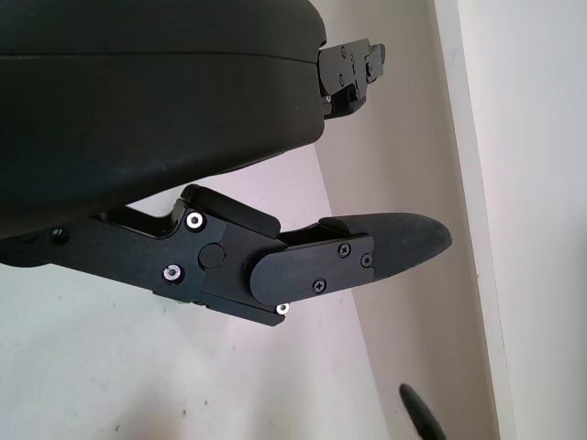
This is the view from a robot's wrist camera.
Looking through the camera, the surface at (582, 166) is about 18.9 in away.
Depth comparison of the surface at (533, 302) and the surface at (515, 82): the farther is the surface at (533, 302).
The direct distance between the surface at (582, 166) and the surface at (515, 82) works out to 5.8 in.
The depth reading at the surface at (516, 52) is 17.9 in.
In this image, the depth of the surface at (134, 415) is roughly 8.1 in.
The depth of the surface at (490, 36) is 17.8 in.
